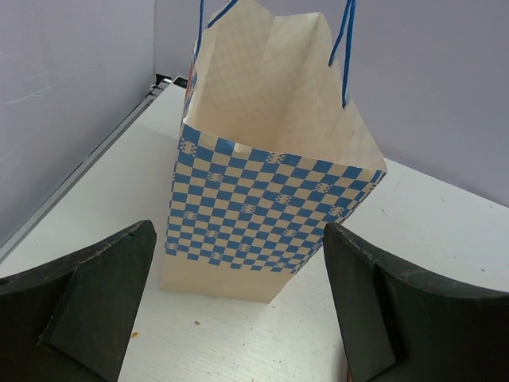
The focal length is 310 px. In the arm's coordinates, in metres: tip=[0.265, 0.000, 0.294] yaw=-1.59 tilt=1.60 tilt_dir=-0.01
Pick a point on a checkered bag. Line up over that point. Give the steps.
Checkered bag: pixel (253, 203)
Going straight down, the gripper lands at: (178, 365)
Gap right in the picture ≈ 0.028 m
Gap up in the picture ≈ 0.077 m
Picture right, in the arm's axes = (cos(yaw), sin(yaw)) = (cos(-1.59), sin(-1.59)) = (-0.019, -1.000)
Picture up, in the arm's axes = (-sin(yaw), cos(yaw)) = (1.000, -0.019)
Move = gap right × picture right + gap up × picture up = 0.028 × (-0.019, -1.000) + 0.077 × (1.000, -0.019) = (0.076, -0.029) m
Target = tip + move = (0.265, 0.000) + (0.076, -0.029) = (0.341, -0.029) m
Length of the move = √(0.076² + (-0.029)²) = 0.081 m
Lined up before the move (within 0.02 m)? 0.081 ≥ 0.02, so no
